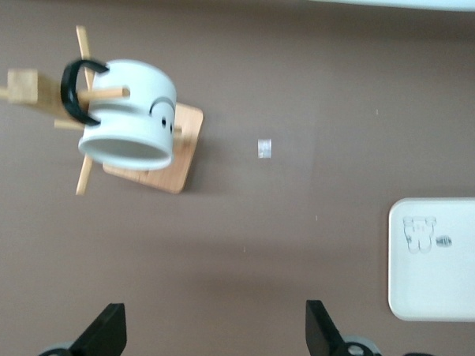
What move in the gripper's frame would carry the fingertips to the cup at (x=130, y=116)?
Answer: left 9.0 centimeters, up 12.3 centimeters, forward 13.5 centimeters
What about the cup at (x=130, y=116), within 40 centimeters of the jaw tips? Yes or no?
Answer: yes
